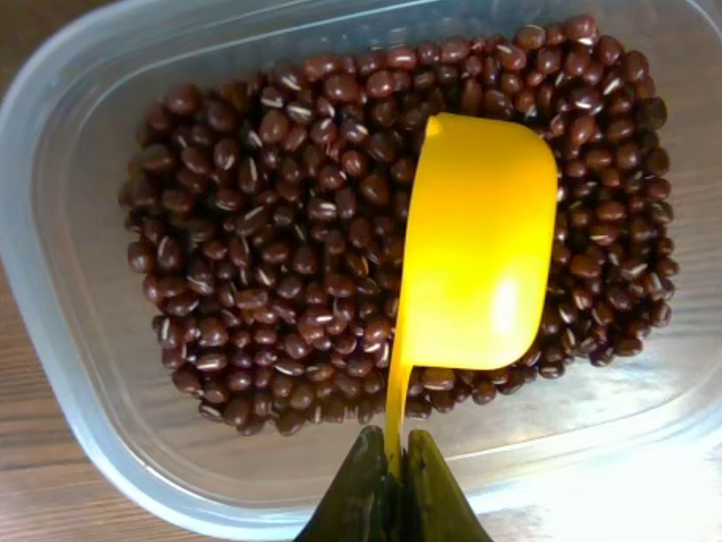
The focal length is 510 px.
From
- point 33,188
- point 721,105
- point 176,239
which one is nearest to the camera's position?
point 33,188

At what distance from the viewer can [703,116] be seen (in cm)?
15.9

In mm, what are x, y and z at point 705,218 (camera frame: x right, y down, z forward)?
(119, -18, 168)

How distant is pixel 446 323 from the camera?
0.105 metres

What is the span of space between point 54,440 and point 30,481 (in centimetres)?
2.1

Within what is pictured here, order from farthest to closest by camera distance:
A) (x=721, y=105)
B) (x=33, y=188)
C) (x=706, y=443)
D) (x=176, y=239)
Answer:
(x=706, y=443)
(x=721, y=105)
(x=176, y=239)
(x=33, y=188)

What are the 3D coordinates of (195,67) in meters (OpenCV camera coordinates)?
(-0.052, -0.064, 0.164)

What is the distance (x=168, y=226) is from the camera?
0.418 ft

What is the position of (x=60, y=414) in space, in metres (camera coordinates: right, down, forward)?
(-0.111, 0.053, 0.199)

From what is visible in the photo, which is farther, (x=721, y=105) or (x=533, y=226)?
(x=721, y=105)

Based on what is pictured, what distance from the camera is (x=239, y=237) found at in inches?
4.96

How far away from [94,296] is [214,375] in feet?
0.251

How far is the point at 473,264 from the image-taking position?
10.2 centimetres

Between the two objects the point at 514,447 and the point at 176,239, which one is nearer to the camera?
the point at 176,239

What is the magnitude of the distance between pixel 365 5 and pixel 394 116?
0.185 ft

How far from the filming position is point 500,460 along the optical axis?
19.6cm

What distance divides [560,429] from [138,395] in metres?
0.159

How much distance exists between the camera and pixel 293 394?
0.137 metres

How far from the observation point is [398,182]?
0.123 m

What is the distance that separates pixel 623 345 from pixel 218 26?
15.2 centimetres

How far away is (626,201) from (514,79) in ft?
0.142

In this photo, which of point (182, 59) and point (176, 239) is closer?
point (176, 239)

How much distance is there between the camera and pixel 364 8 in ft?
0.512
